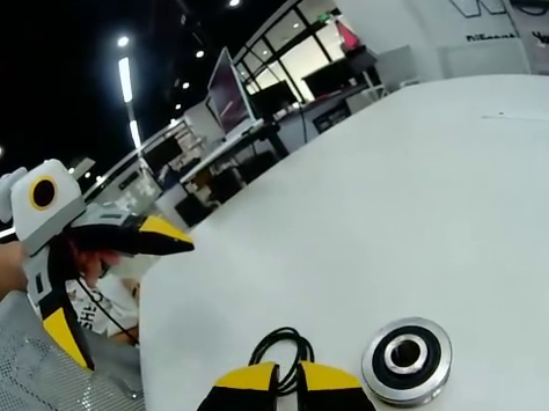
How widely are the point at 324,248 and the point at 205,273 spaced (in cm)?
16.8

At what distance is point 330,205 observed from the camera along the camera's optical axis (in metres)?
0.28

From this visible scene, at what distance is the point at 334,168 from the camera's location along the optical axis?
382 millimetres

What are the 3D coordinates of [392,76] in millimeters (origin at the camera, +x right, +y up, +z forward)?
(1082, 1278, 1925)

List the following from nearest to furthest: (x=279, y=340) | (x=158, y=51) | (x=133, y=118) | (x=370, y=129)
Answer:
1. (x=279, y=340)
2. (x=370, y=129)
3. (x=158, y=51)
4. (x=133, y=118)

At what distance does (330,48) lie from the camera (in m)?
2.84

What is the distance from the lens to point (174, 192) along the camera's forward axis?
3.40 meters

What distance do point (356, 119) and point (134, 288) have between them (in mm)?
924

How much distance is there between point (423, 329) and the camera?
8.3 centimetres

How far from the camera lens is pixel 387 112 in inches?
22.02

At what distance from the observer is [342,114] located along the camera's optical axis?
2.03 metres

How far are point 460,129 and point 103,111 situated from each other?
4078 mm

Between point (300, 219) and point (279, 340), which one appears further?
point (300, 219)

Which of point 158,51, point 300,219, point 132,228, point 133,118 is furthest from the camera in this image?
point 133,118

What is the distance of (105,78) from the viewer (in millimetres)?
2241

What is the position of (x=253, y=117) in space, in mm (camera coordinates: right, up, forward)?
(-56, 228, 603)

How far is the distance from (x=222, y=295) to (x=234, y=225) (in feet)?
0.57

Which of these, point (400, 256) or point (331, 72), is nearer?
point (400, 256)

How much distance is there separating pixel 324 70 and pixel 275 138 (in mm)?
2733

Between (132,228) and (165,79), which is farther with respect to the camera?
(165,79)

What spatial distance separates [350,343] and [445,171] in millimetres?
204

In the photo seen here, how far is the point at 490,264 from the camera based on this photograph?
0.10 metres

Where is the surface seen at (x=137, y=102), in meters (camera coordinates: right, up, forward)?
(-2.228, 1.765, 3.319)
